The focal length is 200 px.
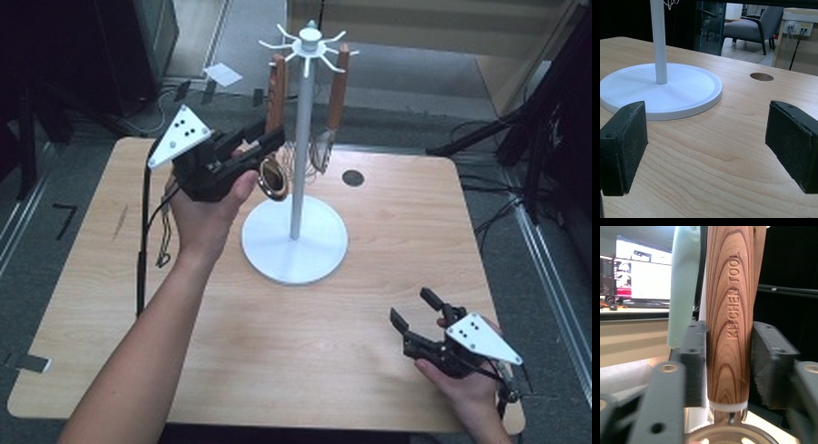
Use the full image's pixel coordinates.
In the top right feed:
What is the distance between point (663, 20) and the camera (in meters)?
0.29

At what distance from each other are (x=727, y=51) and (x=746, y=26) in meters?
0.48

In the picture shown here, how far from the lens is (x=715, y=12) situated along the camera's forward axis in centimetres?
194.5

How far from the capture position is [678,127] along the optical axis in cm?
24.7

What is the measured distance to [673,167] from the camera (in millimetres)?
190

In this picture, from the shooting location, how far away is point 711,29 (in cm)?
195.6

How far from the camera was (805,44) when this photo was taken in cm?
138.2

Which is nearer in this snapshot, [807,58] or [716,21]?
[807,58]

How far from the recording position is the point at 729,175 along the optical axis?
18.8 cm

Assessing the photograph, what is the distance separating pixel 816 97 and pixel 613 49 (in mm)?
521

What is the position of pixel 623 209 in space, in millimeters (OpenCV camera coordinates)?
(-67, 78, 149)

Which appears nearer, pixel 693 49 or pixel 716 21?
pixel 693 49

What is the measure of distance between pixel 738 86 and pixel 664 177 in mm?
240

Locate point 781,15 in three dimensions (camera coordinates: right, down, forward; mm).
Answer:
(1156, -1500, 3246)

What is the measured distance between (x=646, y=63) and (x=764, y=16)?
3142 mm

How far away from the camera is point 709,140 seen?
231mm
